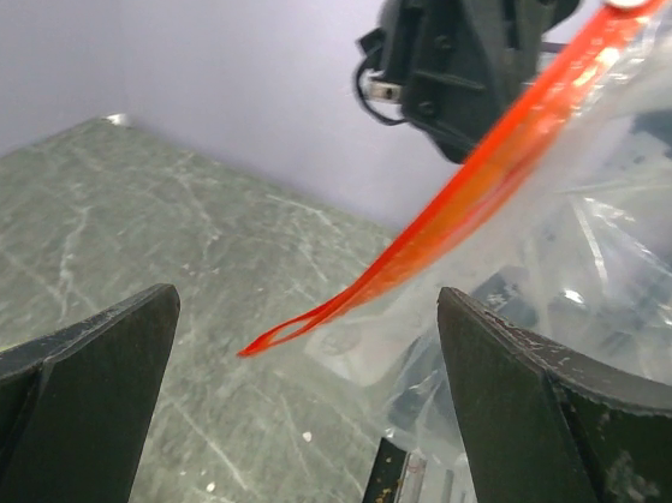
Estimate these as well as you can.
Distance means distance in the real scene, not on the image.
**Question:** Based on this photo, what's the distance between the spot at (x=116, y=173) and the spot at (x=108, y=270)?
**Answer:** Somewhere around 0.241 m.

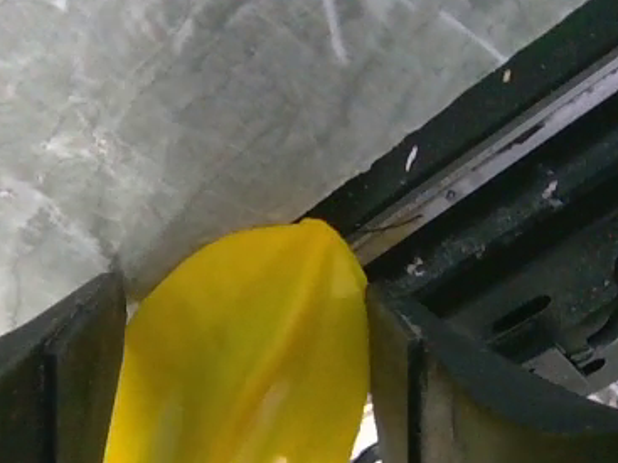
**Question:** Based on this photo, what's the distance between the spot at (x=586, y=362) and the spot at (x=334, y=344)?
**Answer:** Somewhere around 0.098 m.

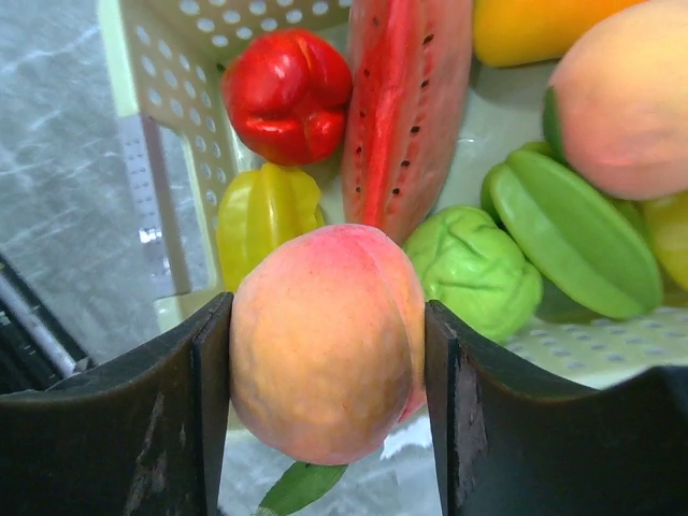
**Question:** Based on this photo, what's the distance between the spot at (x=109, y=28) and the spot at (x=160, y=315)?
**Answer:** Somewhere around 0.124 m.

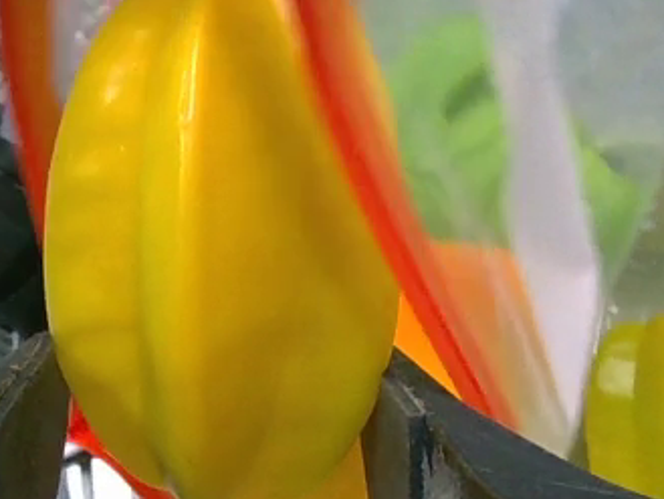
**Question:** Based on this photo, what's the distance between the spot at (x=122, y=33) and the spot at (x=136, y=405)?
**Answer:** Somewhere around 0.055 m.

